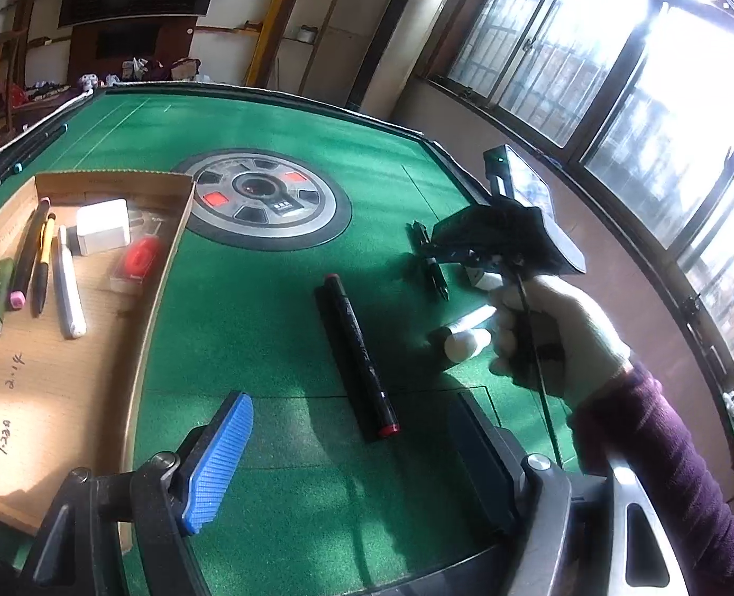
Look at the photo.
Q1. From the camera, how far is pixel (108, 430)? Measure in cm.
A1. 13.3 centimetres

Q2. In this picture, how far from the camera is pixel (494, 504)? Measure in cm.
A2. 7.2 centimetres

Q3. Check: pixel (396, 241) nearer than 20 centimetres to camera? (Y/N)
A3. N

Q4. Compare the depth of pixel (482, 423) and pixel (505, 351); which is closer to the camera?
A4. Pixel (482, 423)

